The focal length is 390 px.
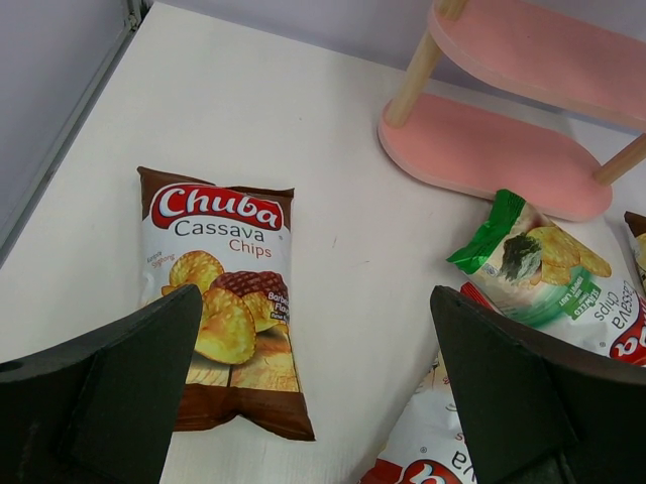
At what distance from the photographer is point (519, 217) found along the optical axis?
0.483 meters

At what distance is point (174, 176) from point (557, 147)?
0.601 meters

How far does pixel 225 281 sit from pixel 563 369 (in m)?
0.295

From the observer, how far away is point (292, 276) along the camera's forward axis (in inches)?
17.83

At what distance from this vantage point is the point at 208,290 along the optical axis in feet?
1.078

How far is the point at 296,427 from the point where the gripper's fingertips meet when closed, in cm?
22.8

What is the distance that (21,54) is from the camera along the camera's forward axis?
0.422m

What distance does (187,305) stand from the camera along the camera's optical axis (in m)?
0.131

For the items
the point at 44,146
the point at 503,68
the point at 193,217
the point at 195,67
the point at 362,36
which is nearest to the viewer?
the point at 193,217

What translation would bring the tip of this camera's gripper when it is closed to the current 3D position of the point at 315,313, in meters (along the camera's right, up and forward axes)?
(-0.008, -0.056, 0.288)

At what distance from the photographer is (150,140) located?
0.499 metres

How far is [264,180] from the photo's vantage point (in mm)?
510

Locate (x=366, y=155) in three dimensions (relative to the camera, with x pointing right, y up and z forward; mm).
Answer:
(62, 131, 574)

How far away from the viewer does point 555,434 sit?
0.074m

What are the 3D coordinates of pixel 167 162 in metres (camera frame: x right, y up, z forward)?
(-0.196, 0.103, 0.489)

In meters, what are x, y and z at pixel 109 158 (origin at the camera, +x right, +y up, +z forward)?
(-0.260, 0.105, 0.472)

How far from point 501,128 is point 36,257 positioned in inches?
25.98

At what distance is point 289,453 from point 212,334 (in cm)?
14.5

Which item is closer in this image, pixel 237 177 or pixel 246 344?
pixel 246 344

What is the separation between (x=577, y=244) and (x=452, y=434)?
290 millimetres

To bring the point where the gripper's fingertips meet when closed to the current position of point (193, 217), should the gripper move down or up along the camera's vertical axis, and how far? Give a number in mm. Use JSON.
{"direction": "up", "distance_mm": 46}

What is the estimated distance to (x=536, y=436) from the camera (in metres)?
0.080

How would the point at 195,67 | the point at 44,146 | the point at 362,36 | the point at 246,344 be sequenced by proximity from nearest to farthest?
the point at 246,344 → the point at 44,146 → the point at 195,67 → the point at 362,36

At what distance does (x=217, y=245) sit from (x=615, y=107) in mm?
452

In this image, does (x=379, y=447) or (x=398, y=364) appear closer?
(x=379, y=447)

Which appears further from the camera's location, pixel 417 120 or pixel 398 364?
pixel 417 120

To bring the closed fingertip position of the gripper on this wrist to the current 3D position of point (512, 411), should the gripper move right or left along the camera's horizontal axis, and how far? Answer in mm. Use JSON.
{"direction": "right", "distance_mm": 46}
